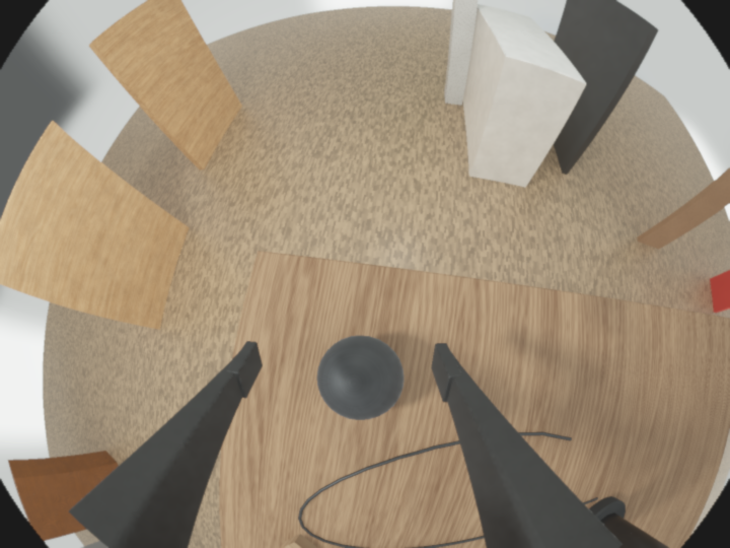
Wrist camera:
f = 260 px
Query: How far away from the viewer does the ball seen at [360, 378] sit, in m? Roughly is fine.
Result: 0.16 meters
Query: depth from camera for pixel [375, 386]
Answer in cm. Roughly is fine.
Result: 16 centimeters
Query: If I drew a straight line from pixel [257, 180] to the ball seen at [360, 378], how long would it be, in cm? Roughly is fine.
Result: 155 centimeters
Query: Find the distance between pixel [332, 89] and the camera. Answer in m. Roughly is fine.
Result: 1.62 meters
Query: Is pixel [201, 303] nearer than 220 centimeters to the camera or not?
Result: Yep
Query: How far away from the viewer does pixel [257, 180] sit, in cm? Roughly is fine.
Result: 142 centimeters
